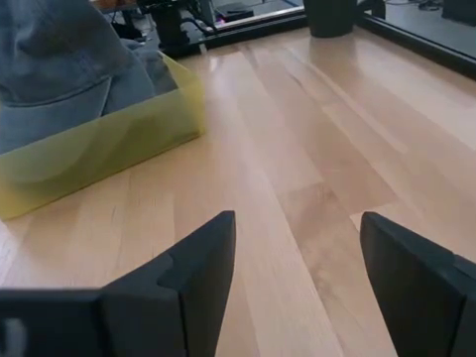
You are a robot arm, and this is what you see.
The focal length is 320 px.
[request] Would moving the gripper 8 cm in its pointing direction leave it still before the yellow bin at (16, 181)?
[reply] Yes.
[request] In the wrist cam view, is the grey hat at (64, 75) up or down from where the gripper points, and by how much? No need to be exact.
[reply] Up by 4 cm.
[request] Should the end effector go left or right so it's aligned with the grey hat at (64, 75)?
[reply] Left.
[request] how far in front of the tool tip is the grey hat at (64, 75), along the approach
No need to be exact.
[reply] 25 cm.
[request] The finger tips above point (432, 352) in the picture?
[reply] Yes.
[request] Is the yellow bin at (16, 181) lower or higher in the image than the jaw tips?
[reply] Higher.
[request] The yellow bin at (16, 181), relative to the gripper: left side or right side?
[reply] Left.
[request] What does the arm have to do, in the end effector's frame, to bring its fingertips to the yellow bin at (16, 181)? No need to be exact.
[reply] Left by 25 cm, down by 6 cm and forward by 19 cm.
